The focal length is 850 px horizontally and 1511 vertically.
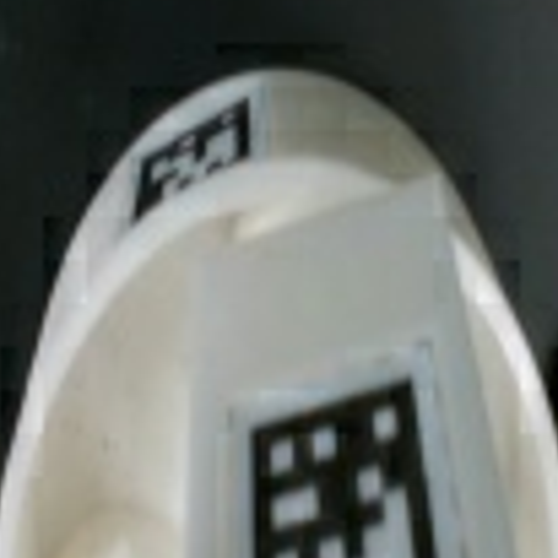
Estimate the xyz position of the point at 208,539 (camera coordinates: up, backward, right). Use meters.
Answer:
(-0.016, -0.094, -0.008)

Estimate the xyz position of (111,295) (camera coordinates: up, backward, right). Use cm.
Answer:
(-0.1, -13.4, -2.6)

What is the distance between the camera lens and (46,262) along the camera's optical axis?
6.46 inches

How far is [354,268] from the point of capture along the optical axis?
111mm

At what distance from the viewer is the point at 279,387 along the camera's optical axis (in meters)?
0.103

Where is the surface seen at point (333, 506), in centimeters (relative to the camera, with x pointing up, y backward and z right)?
(-1.4, -9.3, 0.6)

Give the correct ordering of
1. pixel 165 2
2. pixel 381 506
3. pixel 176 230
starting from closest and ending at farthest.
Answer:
pixel 381 506 < pixel 176 230 < pixel 165 2

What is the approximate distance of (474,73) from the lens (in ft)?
0.523

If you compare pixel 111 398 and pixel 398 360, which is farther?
pixel 111 398

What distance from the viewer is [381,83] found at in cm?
15.9

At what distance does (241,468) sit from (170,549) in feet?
0.207

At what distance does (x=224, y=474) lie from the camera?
0.098m

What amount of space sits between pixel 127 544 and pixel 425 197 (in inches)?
2.55

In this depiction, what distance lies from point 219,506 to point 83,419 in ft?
0.193

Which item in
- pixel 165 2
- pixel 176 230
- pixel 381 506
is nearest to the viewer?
pixel 381 506

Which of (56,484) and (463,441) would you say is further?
(56,484)

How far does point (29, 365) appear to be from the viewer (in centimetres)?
16.8

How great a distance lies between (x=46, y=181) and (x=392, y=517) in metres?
0.093

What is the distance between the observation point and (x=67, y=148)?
0.524 feet

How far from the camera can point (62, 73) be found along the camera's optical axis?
6.18 inches

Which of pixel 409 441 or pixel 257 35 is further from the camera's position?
pixel 257 35

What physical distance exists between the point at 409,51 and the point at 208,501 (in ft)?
0.258
